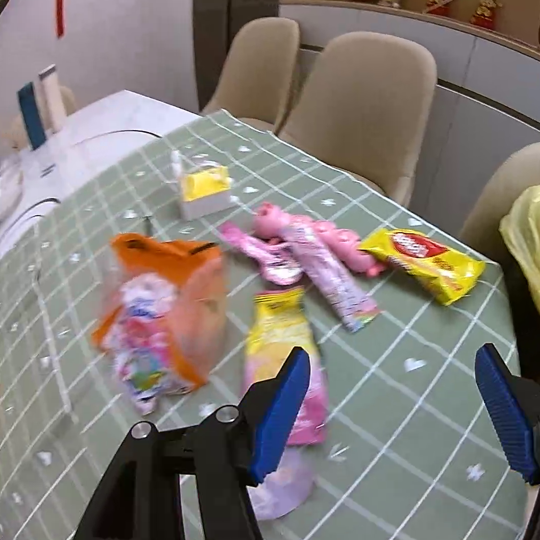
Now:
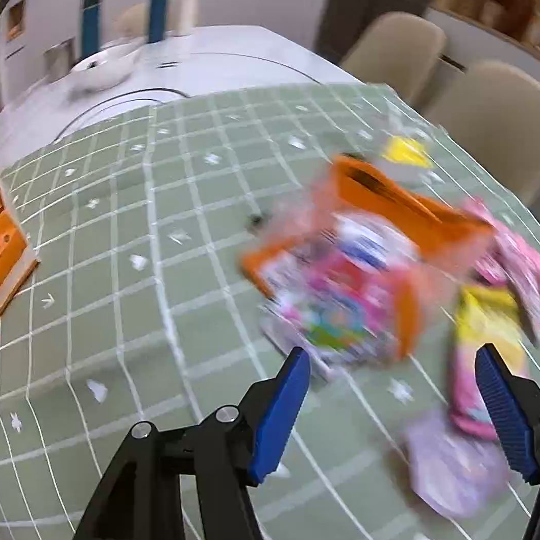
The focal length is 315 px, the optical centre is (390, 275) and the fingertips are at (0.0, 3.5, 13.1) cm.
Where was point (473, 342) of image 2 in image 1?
[255, 350]
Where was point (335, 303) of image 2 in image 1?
[138, 354]
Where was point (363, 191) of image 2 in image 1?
[140, 254]
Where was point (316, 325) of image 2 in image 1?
[135, 374]
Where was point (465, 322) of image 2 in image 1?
[252, 333]
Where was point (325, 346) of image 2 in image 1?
[142, 388]
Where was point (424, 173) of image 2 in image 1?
[233, 194]
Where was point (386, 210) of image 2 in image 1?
[157, 263]
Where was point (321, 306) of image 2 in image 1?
[135, 358]
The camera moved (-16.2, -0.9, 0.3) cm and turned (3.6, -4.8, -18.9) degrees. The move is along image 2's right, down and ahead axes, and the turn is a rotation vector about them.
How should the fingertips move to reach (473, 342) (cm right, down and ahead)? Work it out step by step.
In image 1: (255, 350)
Lens distortion: too large to triangulate
Depth by eye: about 22.5 cm
Right of the camera: about 6.1 cm
Down from the camera: about 5.0 cm
From the fingertips = (right, down, depth) - fingertips = (6.1, 5.0, 22.5) - (0.0, 3.5, 13.1) = (6.1, 1.5, 9.4) cm
Between the fingers? no
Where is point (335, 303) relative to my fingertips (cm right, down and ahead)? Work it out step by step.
In image 1: (138, 354)
Lens distortion: too large to triangulate
Depth by eye: about 19.7 cm
Right of the camera = (x - centre x) * depth / focal length = (335 - 390) * 19.7 / 315 = -3.4 cm
Down from the camera = (y - centre y) * depth / focal length = (303 - 275) * 19.7 / 315 = 1.8 cm
From the fingertips = (right, down, depth) - fingertips = (-3.4, 1.8, 19.7) - (0.0, 3.5, 13.1) = (-3.4, -1.7, 6.6) cm
Between the fingers? no
